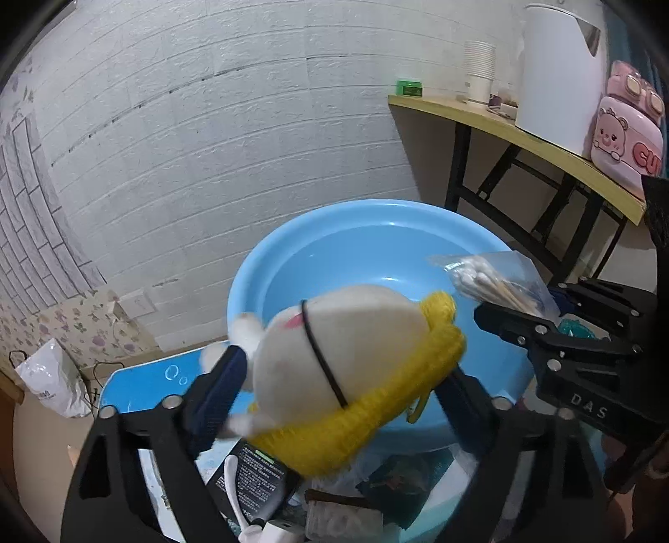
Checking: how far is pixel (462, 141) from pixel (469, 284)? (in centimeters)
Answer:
Close to 57.2 cm.
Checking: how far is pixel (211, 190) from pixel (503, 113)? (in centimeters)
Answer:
Close to 65.4 cm.
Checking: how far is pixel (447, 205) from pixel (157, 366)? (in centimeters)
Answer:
Close to 75.5 cm.
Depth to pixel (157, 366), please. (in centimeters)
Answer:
Its depth is about 24.6 cm.
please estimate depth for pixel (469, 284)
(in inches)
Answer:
It's roughly 5.3 in from the lens.
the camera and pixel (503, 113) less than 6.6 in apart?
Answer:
no
